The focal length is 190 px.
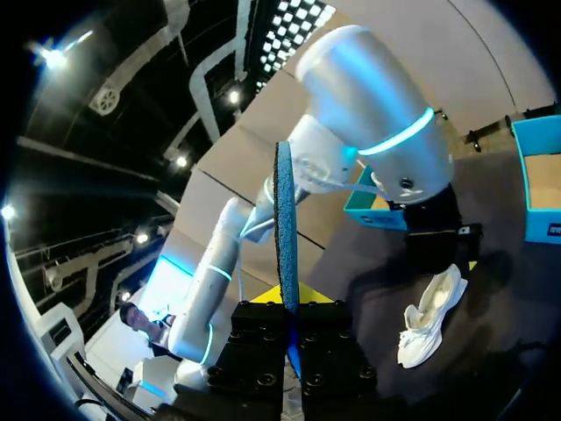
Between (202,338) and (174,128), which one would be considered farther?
(174,128)

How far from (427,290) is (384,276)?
0.844 feet

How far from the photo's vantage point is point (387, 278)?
57.6 centimetres

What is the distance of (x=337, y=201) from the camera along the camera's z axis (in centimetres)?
208.2

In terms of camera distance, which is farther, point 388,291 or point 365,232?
point 365,232

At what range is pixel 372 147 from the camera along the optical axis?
0.503 ft

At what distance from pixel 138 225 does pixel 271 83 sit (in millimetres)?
6228

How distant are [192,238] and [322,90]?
208.7 centimetres

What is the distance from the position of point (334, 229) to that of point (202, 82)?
5037 millimetres

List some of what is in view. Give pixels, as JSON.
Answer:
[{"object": "insole", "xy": [287, 219]}]

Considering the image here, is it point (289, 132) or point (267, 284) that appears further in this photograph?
point (267, 284)

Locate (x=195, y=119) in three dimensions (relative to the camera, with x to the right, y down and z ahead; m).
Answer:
(-2.979, -2.916, 4.486)

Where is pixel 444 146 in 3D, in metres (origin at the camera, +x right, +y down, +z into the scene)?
(0.147, -0.068, 0.124)

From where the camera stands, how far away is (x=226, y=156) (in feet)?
5.441

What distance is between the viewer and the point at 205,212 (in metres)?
1.712

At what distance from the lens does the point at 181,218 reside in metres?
1.737

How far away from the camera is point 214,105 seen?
4.962 m

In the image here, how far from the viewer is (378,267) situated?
64.7cm
